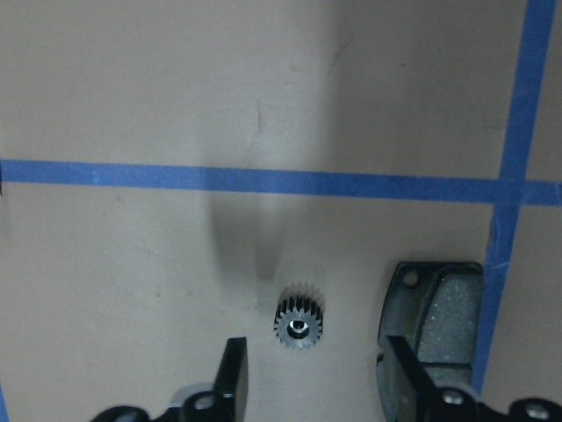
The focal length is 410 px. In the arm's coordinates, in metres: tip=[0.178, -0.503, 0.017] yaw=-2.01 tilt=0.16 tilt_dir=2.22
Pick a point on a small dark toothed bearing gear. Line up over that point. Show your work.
Small dark toothed bearing gear: pixel (297, 324)
Going straight down, the gripper lands at: (315, 332)
Offset right in the image ≈ -0.008 m
Offset up in the image ≈ 0.002 m
Image right, in the arm's axes = (cos(yaw), sin(yaw)) = (cos(-2.01), sin(-2.01)) = (-0.425, -0.905)
Image up, in the arm's axes = (-sin(yaw), cos(yaw)) = (0.905, -0.425)
Move = offset right × image right + offset up × image up = -0.008 × (-0.425, -0.905) + 0.002 × (0.905, -0.425) = (0.005, 0.006) m
Target = tip + move = (0.178, -0.503) + (0.005, 0.006) = (0.183, -0.497) m
Distance to move = √(0.005² + 0.006²) = 0.008 m
Already lined up (within 0.02 m)? 0.008 < 0.02, so yes
